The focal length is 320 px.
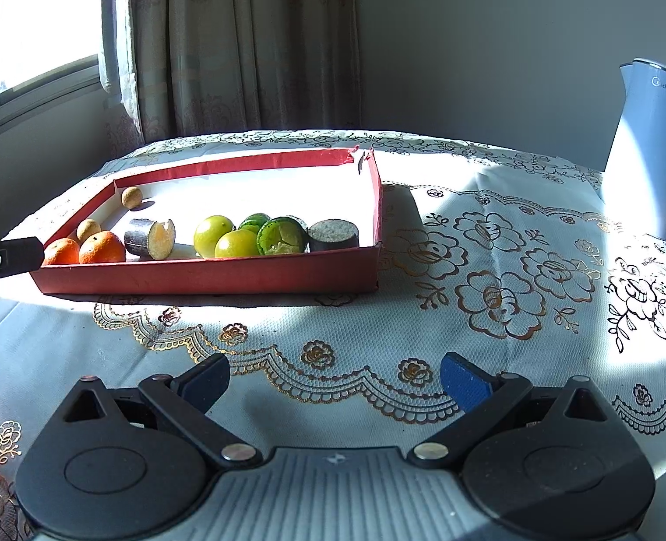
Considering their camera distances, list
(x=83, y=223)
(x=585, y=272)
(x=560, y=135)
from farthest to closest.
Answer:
(x=560, y=135), (x=83, y=223), (x=585, y=272)

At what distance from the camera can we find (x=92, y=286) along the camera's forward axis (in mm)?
205

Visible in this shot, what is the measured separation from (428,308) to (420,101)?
3.639 feet

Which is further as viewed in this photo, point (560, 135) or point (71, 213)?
point (560, 135)

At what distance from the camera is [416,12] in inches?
34.47

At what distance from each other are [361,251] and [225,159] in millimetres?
234

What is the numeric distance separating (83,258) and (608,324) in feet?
1.312

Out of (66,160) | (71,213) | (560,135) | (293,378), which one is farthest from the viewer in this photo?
(560,135)

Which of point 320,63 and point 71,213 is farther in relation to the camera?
point 320,63

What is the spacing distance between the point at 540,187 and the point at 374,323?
330mm

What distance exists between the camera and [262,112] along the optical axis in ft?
2.874

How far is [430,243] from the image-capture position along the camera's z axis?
25.4 centimetres

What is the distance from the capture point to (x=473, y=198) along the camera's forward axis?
1.047 ft

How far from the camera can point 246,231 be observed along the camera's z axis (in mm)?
217

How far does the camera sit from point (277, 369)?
0.542 feet

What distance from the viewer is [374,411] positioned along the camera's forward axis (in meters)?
0.143

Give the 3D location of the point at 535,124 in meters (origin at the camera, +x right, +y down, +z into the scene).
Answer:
(0.689, -0.503, 0.881)

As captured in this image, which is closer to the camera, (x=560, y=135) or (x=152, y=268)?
(x=152, y=268)

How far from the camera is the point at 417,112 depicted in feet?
3.585

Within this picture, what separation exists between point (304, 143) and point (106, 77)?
0.629m

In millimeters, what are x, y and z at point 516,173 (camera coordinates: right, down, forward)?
(258, -138, 395)

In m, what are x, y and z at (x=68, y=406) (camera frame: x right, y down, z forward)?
(-0.071, 0.036, 0.060)

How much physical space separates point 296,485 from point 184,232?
0.279 meters
